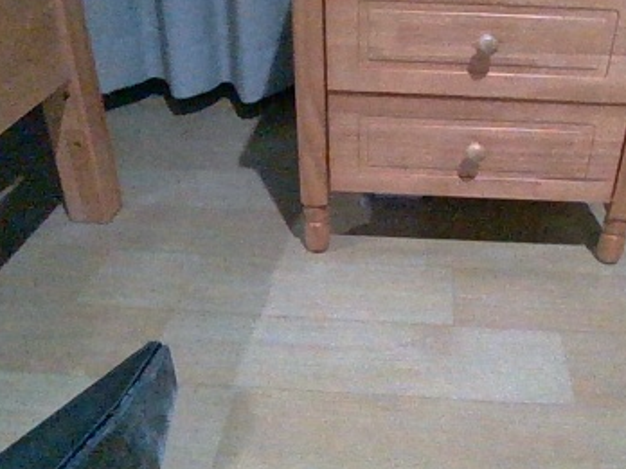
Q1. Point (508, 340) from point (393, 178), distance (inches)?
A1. 9.6 inches.

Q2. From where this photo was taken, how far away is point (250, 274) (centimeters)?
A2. 97.9 centimeters.

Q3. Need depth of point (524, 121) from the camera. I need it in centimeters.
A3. 83.7 centimeters.

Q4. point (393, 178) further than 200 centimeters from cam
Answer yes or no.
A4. No.

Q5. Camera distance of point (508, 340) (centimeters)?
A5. 84.3 centimeters.

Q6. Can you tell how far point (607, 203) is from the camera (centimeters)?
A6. 88.4 centimeters.

